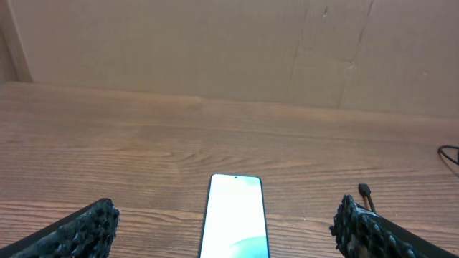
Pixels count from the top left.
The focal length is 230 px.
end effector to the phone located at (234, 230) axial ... 12 cm.
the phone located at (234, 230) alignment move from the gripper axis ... 1 cm right, then 15 cm down.
